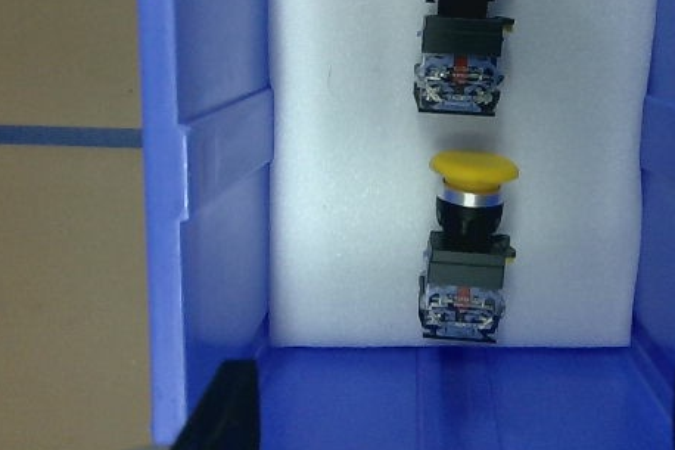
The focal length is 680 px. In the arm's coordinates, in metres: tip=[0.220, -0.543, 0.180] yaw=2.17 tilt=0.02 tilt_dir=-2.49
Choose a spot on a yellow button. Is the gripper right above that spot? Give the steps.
Yellow button: at (467, 242)
Spot straight below the gripper: (451, 233)
Gap right in the picture ≈ 0.007 m
Gap up in the picture ≈ -0.005 m
Picture right, in the arm's axes = (cos(yaw), sin(yaw)) = (cos(2.17), sin(2.17)) = (-0.564, 0.826)
Picture up, in the arm's axes = (-sin(yaw), cos(yaw)) = (-0.826, -0.564)
Move = gap right × picture right + gap up × picture up = 0.007 × (-0.564, 0.826) + (-0.005) × (-0.826, -0.564) = (0.000, 0.009) m
Goal = tip + move = (0.220, -0.543) + (0.000, 0.009) = (0.220, -0.534) m
Length of the move = √(0.000² + 0.009²) = 0.009 m
Lined up (within 0.02 m)? 0.009 < 0.02, so yes
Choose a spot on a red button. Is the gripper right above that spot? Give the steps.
Red button: at (460, 14)
Spot straight below the gripper: (451, 233)
Gap right in the picture ≈ 0.005 m
Gap up in the picture ≈ 0.091 m
Picture right, in the arm's axes = (cos(yaw), sin(yaw)) = (cos(2.17), sin(2.17)) = (-0.564, 0.826)
Picture up, in the arm's axes = (-sin(yaw), cos(yaw)) = (-0.826, -0.564)
Move = gap right × picture right + gap up × picture up = 0.005 × (-0.564, 0.826) + 0.091 × (-0.826, -0.564) = (-0.078, -0.047) m
Goal = tip + move = (0.220, -0.543) + (-0.078, -0.047) = (0.142, -0.590) m
Length of the move = √((-0.078)² + (-0.047)²) = 0.091 m
Lined up (within 0.02 m)? 0.091 ≥ 0.02, so no
